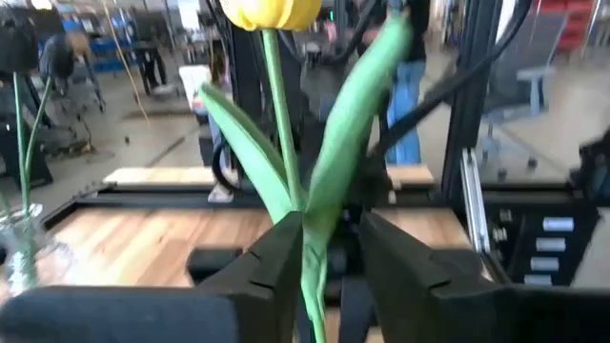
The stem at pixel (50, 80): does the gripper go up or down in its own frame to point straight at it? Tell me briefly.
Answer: You'd move up.
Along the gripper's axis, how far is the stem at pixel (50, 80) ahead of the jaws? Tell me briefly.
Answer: Approximately 27.2 centimetres.
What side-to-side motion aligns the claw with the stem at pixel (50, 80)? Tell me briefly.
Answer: From here, 30.9 centimetres to the left.
